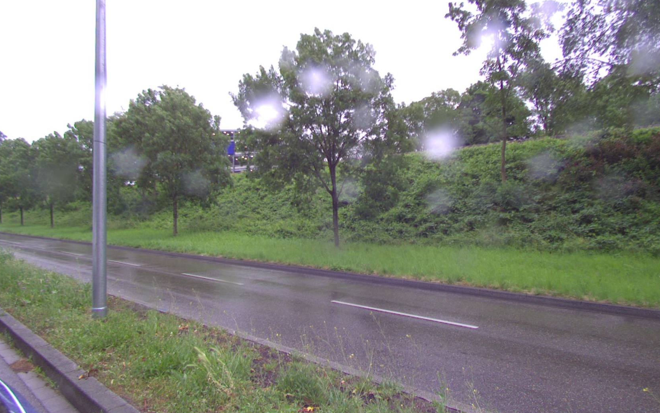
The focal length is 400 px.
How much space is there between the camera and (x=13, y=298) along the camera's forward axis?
6.25m

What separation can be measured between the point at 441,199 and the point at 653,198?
899cm

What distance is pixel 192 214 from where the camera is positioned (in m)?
37.4

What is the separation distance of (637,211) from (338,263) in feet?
37.7

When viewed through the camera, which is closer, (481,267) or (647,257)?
(481,267)

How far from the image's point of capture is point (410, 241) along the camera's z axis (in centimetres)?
1794

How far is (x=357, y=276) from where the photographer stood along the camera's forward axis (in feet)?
37.2

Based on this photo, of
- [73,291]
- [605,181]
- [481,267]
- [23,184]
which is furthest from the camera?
[23,184]

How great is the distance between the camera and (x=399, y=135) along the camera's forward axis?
17.3 metres

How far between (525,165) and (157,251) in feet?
64.9

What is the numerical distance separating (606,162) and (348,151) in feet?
39.4

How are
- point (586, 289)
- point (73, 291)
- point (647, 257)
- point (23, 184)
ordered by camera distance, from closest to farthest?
point (73, 291)
point (586, 289)
point (647, 257)
point (23, 184)

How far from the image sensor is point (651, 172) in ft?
53.1

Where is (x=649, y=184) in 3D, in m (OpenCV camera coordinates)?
(11.94, -0.81, 14.76)

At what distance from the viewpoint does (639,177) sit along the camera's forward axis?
1662 centimetres

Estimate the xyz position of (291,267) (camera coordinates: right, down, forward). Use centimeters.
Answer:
(-128, 197, 1324)

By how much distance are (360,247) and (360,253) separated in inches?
94.3

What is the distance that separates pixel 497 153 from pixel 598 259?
1342 cm

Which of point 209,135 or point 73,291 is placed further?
point 209,135

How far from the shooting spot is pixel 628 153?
17.7 m

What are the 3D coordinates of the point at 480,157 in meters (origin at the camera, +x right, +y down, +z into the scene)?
(9.16, -2.90, 24.11)

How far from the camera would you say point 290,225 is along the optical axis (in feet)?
83.5
